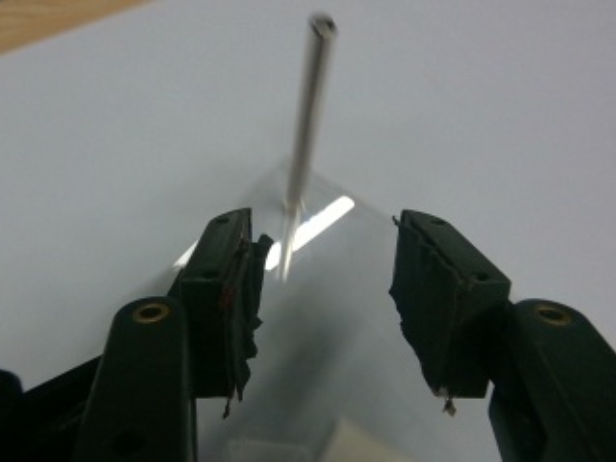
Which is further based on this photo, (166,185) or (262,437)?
(166,185)

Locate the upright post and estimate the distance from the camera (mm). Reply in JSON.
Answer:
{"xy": [308, 124], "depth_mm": 177}

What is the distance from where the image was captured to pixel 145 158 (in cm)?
16.0

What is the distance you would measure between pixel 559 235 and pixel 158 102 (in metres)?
0.170

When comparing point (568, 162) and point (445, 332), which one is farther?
point (568, 162)

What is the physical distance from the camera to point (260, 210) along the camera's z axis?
15.3 centimetres

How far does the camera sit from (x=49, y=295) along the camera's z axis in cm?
12.7

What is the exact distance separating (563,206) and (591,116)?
0.064m

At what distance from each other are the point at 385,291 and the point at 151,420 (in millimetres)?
103

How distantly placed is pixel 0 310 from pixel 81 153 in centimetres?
6.6

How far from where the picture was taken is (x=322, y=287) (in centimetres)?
13.9

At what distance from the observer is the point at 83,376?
6.3 centimetres

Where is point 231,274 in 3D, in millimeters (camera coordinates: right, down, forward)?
(-14, 8, 77)

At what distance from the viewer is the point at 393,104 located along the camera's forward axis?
192 millimetres

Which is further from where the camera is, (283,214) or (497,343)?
(283,214)

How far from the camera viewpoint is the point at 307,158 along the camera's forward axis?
167 mm

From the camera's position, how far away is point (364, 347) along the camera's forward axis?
5.13 inches

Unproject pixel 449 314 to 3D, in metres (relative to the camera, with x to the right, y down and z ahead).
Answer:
(0.026, 0.015, 0.077)
